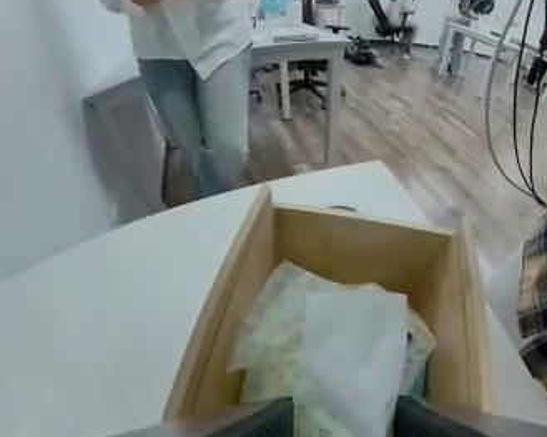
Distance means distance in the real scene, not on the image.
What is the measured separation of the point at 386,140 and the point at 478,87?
2184 millimetres

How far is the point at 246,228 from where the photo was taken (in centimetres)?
14.6

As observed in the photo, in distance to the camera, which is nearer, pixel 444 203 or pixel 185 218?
pixel 185 218

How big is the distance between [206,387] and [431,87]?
11.587 feet

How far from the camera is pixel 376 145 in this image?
172.8 centimetres

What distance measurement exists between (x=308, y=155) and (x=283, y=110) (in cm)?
61.4

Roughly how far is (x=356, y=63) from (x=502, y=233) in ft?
10.16

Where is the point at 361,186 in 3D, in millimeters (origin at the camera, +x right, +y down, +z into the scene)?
(96, -38, 272)

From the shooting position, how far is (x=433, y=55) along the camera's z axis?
3.57 metres

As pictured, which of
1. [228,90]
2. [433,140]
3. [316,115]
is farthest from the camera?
[316,115]

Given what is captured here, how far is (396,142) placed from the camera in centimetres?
174.3

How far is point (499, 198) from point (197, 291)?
184.1 cm

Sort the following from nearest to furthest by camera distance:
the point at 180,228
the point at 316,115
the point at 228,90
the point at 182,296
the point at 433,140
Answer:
1. the point at 182,296
2. the point at 180,228
3. the point at 228,90
4. the point at 433,140
5. the point at 316,115

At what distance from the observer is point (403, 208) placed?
9.44 inches

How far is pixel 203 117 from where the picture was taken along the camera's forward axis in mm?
886

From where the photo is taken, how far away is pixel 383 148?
169.0 cm

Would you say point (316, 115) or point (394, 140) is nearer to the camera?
point (394, 140)

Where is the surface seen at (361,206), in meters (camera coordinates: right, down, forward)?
(0.089, -0.014, 0.250)

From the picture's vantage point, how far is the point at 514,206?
117.4 centimetres

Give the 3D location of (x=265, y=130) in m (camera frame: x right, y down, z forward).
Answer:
(-0.078, -0.683, 2.013)

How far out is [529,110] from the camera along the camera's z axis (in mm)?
2227

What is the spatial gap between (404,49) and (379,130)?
3175 millimetres

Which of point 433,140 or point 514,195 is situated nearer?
point 514,195
